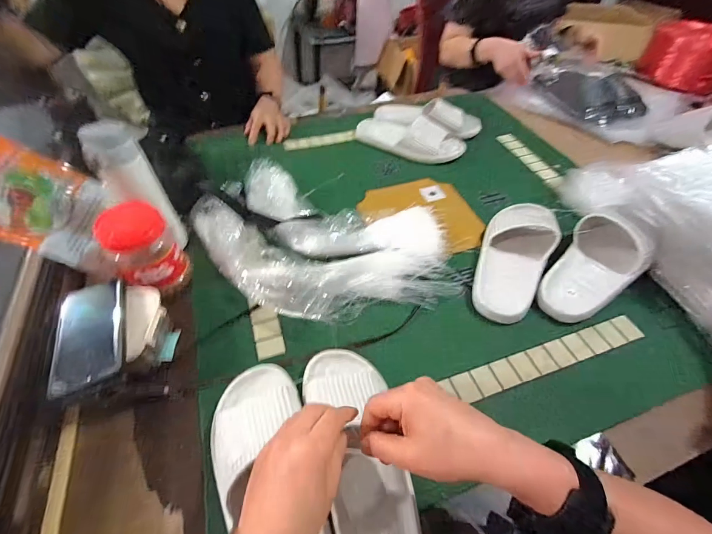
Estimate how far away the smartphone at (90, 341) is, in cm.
43.4
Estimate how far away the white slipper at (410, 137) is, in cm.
83.2
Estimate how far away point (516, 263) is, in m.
0.552
